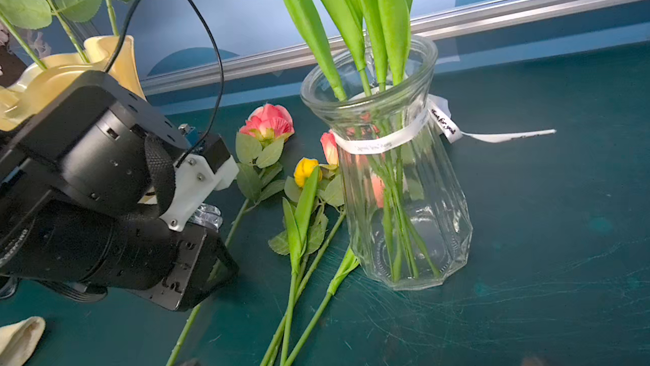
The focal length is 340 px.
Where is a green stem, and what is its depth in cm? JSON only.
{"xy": [291, 301], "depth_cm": 33.2}
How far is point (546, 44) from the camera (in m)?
0.513
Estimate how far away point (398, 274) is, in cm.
28.4
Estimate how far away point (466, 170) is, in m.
0.398
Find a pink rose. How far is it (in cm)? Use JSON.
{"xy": [268, 126], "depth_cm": 52.8}
